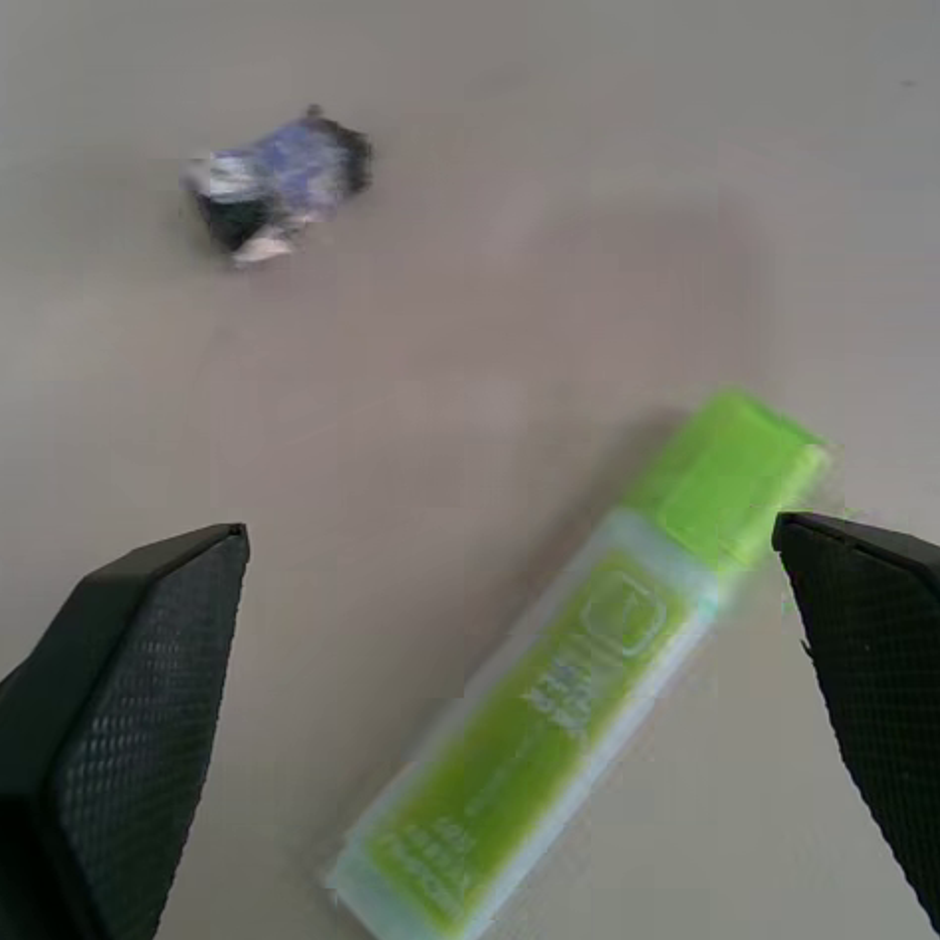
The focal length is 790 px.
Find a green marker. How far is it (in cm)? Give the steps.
Location: (584, 665)
Edge pixels: (514, 628), (639, 723)
Size in the image = √((639 − 514)² + (723 − 628)²) = 157 px
Actual size ≈ 2.6 cm
Distance = focal length × actual size ÷ size in the image = 790 × 2.6 ÷ 157 = 13.1 cm
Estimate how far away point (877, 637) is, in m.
0.079
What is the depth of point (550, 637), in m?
0.136
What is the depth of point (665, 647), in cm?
13.3
